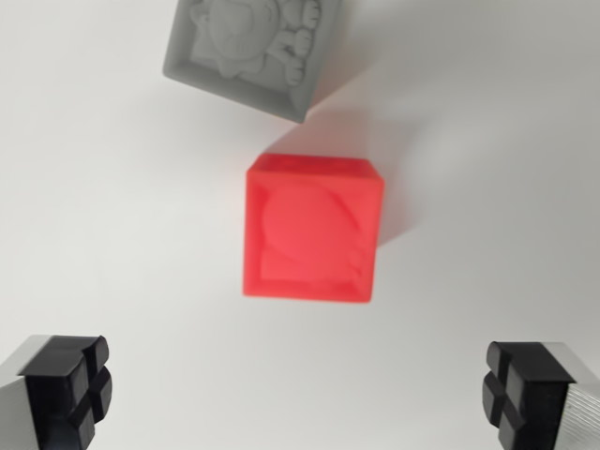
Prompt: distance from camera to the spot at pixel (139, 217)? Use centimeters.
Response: The camera is 24.4 cm from the spot at pixel (139, 217).

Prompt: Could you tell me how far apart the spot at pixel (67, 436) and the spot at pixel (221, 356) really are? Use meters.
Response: approx 0.179 m

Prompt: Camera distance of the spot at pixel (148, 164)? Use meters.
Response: Maybe 0.235 m.

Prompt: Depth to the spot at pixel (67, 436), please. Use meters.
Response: It's about 0.092 m away.

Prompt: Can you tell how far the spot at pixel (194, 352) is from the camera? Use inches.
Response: It's roughly 10.5 in from the lens.

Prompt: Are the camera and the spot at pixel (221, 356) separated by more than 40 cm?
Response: No

